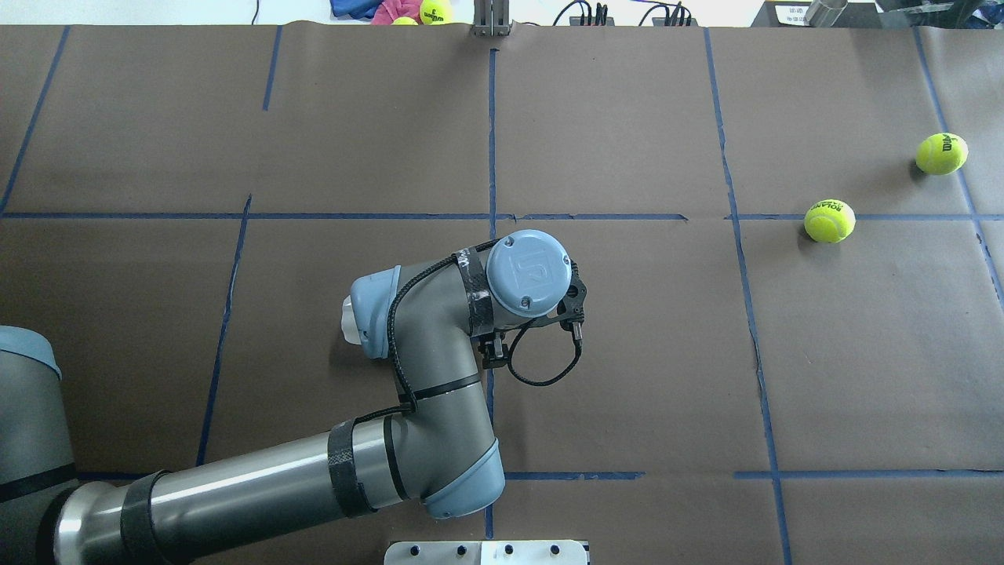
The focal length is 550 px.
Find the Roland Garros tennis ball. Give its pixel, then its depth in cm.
(827, 220), 83.6 cm
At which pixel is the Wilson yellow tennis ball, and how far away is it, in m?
(939, 153), 0.890 m
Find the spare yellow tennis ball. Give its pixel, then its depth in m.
(432, 12), 1.123 m
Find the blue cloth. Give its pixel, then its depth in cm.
(342, 9), 117.6 cm
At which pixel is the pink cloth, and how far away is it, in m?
(390, 10), 1.158 m
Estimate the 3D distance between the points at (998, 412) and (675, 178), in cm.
57.5
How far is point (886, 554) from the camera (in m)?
0.731
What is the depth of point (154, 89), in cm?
98.0
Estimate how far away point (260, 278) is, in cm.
85.7
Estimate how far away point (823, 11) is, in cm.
106.7
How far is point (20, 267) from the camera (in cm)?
85.7
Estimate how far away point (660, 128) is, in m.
0.968
